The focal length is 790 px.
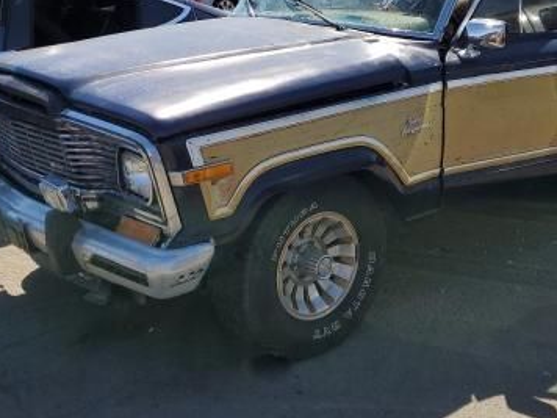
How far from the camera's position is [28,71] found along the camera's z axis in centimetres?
385

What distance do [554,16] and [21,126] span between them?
3.07 metres

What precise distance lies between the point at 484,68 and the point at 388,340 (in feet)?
4.97

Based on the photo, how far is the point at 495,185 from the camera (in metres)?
4.46

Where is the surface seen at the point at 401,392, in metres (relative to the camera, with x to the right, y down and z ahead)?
(0.55, 0.82, 3.59)

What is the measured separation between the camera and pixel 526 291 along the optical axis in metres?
4.50

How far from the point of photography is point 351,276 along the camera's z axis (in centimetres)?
393

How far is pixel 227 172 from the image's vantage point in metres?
3.29

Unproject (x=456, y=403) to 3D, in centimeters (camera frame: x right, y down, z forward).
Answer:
(78, 85, 350)

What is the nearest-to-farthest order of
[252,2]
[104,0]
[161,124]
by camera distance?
1. [161,124]
2. [252,2]
3. [104,0]

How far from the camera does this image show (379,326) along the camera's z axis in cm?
417

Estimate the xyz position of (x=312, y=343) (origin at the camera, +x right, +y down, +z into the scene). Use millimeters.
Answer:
(165, 640, 3858)

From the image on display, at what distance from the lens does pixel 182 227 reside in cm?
328

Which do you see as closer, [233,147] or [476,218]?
[233,147]

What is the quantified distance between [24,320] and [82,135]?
1396mm

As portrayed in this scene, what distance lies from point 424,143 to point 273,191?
0.97 metres

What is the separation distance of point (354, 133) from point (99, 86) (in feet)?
3.76

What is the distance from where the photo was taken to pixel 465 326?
163 inches

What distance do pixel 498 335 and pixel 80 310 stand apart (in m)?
2.24

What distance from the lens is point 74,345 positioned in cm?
414

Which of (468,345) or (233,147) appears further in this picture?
(468,345)

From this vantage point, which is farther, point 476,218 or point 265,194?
point 476,218

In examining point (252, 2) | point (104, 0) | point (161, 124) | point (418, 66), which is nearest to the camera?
point (161, 124)
